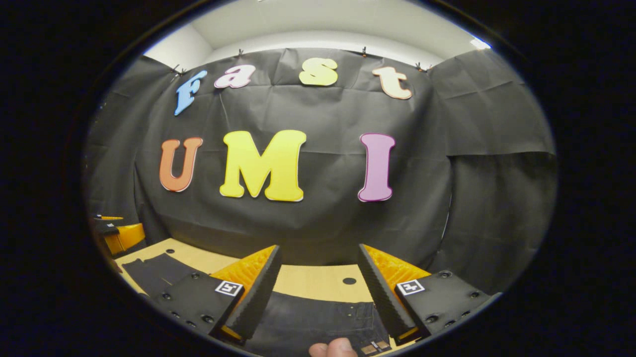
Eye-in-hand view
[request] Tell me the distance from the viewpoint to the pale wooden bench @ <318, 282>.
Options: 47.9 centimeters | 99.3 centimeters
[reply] 47.9 centimeters
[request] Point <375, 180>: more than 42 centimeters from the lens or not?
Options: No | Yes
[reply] Yes
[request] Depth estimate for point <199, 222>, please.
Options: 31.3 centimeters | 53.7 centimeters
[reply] 53.7 centimeters
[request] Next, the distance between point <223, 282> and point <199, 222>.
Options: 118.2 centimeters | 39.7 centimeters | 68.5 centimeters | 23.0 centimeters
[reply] 68.5 centimeters
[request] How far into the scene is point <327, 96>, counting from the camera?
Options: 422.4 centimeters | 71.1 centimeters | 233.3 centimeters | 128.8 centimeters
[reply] 71.1 centimeters
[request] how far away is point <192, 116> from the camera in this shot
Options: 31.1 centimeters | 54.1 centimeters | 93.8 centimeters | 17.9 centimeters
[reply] 54.1 centimeters
